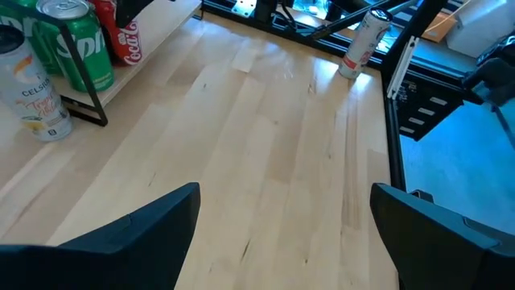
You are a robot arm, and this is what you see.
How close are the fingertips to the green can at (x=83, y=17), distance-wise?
36.1 centimeters

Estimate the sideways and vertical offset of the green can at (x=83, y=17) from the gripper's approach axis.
left: 23.1 centimeters, up: 9.8 centimeters

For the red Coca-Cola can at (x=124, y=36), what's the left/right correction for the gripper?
left: 22.2 centimeters

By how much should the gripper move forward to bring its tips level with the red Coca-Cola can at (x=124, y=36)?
33.9 centimeters

